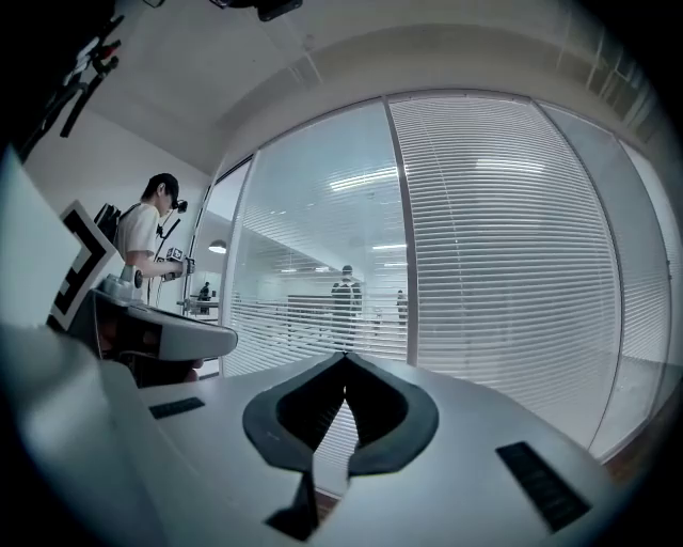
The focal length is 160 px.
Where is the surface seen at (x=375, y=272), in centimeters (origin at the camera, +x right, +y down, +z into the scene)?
(10.2, 0.5, 49.9)

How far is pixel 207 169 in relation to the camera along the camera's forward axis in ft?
3.544

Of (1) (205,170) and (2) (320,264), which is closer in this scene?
(2) (320,264)

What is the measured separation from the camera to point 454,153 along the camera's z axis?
0.443m

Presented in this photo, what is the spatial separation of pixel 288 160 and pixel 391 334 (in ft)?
3.043

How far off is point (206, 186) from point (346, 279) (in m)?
1.655

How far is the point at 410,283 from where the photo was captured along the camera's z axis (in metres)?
0.454

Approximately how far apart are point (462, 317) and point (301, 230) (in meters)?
0.631

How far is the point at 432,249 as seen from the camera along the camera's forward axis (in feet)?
1.452

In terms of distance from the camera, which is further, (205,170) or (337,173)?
(205,170)

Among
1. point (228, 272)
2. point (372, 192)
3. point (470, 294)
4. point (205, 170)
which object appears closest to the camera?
point (470, 294)

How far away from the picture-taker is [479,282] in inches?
14.89

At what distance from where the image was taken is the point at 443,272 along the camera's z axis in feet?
1.386

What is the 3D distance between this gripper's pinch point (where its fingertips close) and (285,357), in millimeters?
583

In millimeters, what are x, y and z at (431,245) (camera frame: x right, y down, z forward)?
(267, -79, 445)

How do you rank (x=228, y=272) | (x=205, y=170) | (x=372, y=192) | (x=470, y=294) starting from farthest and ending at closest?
(x=205, y=170), (x=228, y=272), (x=372, y=192), (x=470, y=294)

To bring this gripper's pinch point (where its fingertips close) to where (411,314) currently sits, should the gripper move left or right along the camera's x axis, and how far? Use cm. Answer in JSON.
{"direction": "right", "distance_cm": 20.7}

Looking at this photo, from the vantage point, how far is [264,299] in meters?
0.647

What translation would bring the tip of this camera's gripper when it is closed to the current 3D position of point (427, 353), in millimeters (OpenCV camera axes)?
(252, 182, 299)

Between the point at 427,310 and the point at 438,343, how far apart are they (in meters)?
0.102

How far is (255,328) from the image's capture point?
644mm

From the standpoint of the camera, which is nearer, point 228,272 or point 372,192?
point 372,192

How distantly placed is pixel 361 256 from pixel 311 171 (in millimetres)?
476

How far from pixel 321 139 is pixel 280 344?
3.183ft

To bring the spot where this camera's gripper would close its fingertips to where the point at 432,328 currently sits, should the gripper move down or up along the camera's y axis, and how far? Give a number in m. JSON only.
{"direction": "down", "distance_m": 0.110}

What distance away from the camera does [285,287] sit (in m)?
0.613

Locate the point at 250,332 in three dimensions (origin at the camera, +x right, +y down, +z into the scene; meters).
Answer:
(-0.422, 0.281, 0.654)
